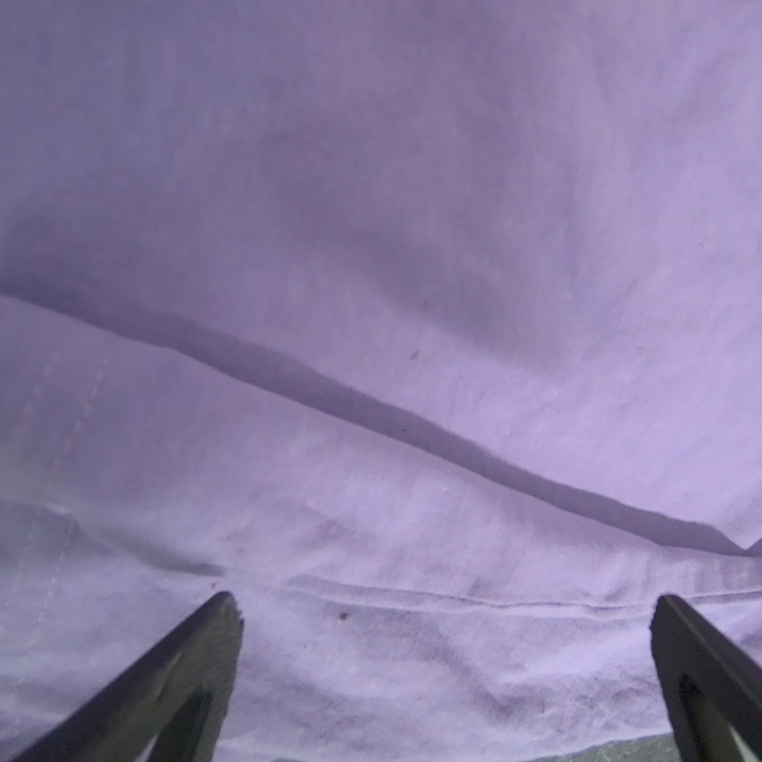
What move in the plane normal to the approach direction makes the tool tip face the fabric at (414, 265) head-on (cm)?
left by 0.6 cm, up by 6.4 cm
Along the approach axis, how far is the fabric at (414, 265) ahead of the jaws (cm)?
4.2 cm
